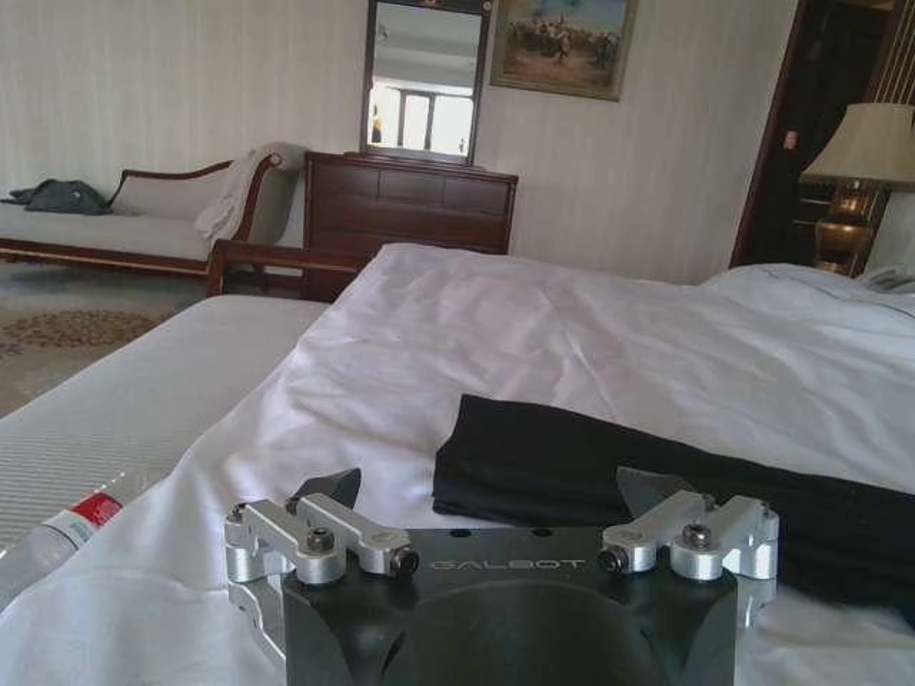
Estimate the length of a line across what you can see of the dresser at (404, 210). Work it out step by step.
Real span ≈ 114.6 cm
Edges: (304, 200), (510, 221)
Span in the image = √((510 - 304)² + (221 - 200)²) = 207 px
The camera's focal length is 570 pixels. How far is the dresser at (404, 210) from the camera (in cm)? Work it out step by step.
Depth = focal length · real span / span in the image = 570 · 114.6 / 207 = 315.6 cm
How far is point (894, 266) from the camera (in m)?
2.235
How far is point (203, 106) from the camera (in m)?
3.343
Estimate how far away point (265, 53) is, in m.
3.275
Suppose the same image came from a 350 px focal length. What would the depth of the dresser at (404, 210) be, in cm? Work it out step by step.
Depth = focal length · real span / span in the image = 350 · 114.6 / 207 = 193.8 cm
